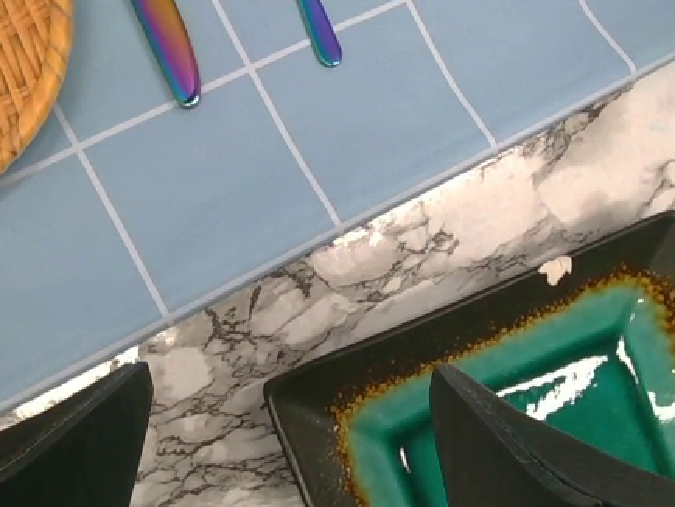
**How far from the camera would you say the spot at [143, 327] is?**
9.8 in, roughly.

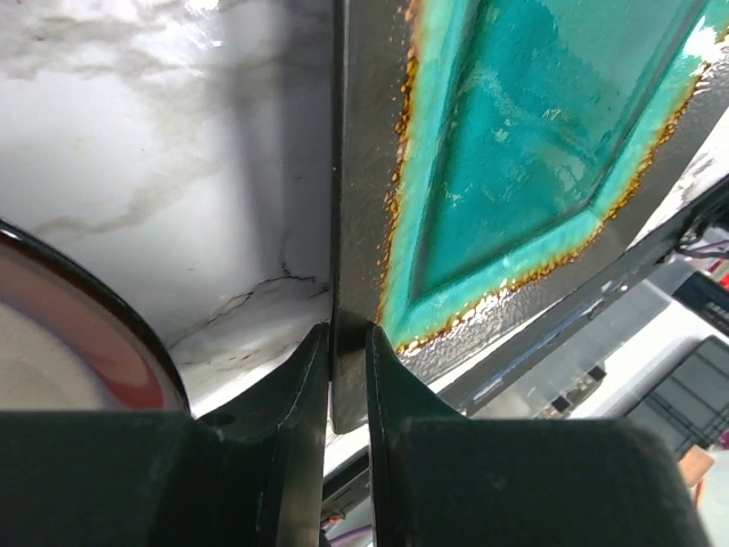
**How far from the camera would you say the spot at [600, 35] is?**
5.8 in, roughly.

